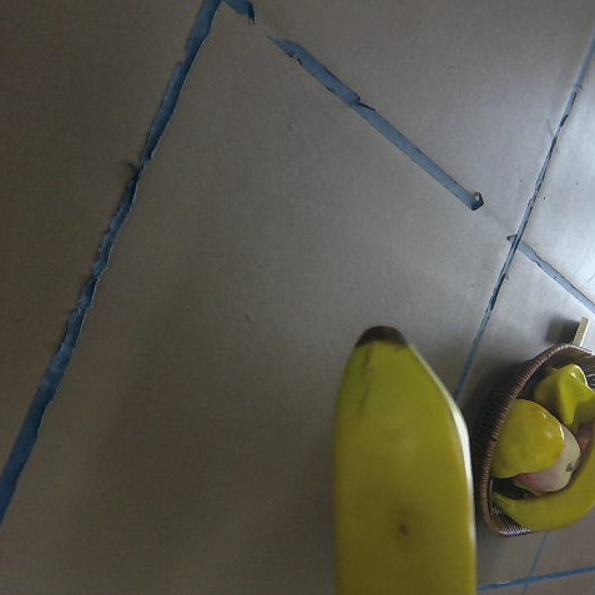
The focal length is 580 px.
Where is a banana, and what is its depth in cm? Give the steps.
Location: (404, 525)
Edge pixels: (334, 464), (467, 459)
Apparent size = √((467 - 334)² + (464 - 459)²) = 133 px
True size ≈ 3.1 cm
Depth = focal length · true size / apparent size = 580 · 3.1 / 133 = 13.5 cm
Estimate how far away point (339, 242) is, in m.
0.421
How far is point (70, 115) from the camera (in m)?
0.277
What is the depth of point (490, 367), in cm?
62.0
